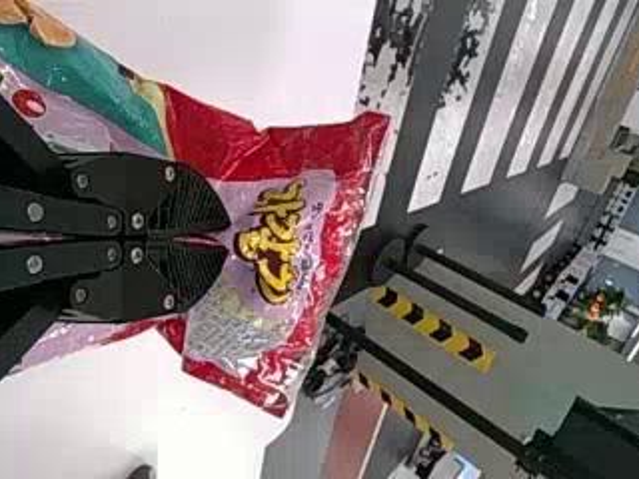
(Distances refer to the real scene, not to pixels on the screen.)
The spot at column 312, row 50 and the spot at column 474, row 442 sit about 2.5 metres from each other.
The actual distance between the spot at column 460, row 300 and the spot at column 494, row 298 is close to 0.7 metres.
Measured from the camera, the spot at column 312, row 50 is 0.4 metres away.
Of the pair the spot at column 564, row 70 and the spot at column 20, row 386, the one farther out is the spot at column 564, row 70.
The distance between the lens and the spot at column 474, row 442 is 2.3 metres.
